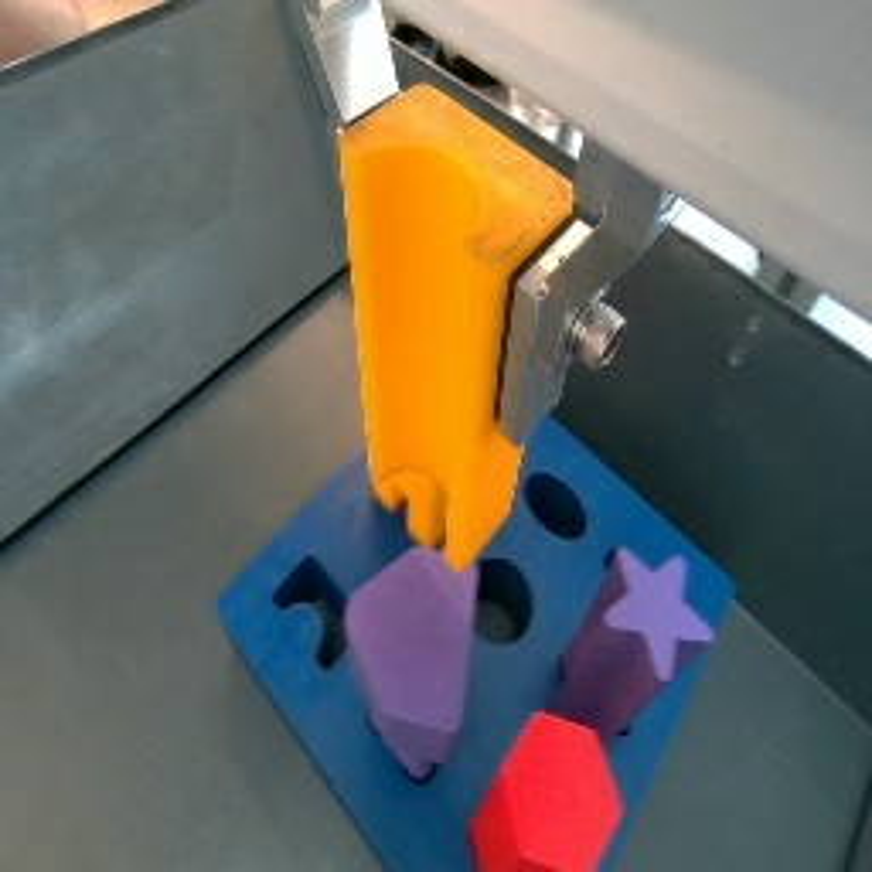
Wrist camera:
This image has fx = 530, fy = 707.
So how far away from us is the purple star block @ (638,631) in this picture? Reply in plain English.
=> The depth is 21.2 centimeters.
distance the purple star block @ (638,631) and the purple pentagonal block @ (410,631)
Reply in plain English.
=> The distance is about 9.1 centimeters.
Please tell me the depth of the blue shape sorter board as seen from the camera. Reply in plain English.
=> That's 33.6 centimeters.
